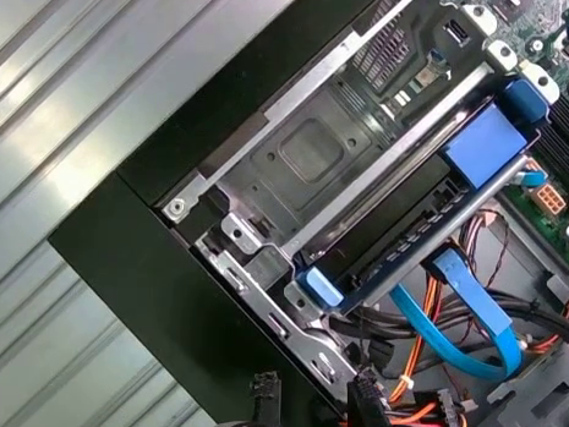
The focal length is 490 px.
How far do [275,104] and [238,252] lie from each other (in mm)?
58

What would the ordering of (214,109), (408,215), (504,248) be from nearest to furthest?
(214,109)
(408,215)
(504,248)

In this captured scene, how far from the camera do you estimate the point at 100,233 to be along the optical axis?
16.8cm

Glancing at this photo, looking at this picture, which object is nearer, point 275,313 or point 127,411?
point 275,313

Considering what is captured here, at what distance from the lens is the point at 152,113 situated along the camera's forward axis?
1.114 ft

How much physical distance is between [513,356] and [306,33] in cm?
13.6

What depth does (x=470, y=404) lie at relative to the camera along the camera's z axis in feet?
1.09

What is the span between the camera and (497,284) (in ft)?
1.10

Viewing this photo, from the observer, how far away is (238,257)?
0.613 ft

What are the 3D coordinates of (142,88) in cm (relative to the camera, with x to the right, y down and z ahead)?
(-10.0, -8.8, 33.9)

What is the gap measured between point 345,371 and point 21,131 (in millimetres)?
291

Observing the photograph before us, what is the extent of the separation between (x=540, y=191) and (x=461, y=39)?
0.16 m

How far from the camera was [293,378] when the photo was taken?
0.17 meters

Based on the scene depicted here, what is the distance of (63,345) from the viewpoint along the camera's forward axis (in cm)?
34.2

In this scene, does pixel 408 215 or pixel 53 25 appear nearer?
pixel 408 215

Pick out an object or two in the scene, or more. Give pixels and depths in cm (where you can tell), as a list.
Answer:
- blue flat cable (503, 345)
- disk (403, 222): 18.9 cm

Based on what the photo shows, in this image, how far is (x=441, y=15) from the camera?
192mm

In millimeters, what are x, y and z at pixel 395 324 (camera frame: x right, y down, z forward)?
(62, 62, 272)
